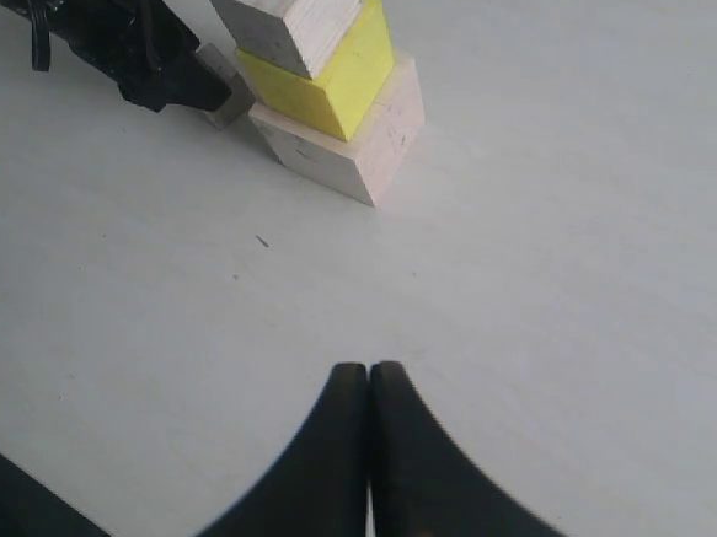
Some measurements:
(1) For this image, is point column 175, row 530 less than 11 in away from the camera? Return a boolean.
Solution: False
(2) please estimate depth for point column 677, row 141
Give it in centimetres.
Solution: The depth is 40.1 cm.
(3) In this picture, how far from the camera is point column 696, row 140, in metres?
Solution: Around 0.399 m.
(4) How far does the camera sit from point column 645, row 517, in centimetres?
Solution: Approximately 34.5 cm.
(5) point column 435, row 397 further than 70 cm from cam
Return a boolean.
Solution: False
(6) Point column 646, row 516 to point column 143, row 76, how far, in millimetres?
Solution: About 390 mm apart.
